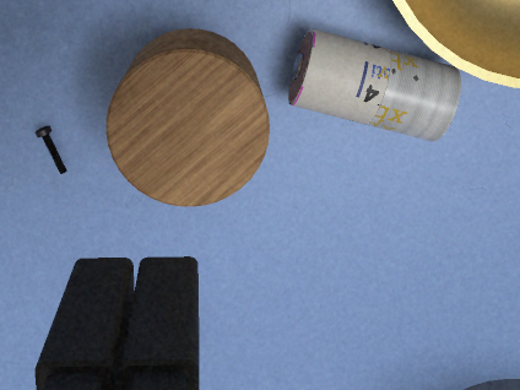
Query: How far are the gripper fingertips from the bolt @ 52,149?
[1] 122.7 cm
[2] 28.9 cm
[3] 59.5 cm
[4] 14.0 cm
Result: 4
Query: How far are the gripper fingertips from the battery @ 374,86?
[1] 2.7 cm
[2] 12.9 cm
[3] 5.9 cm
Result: 2
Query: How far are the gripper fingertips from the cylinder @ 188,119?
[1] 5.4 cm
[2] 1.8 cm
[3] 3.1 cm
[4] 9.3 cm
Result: 4
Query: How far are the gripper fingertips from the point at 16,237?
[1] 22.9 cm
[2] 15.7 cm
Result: 2
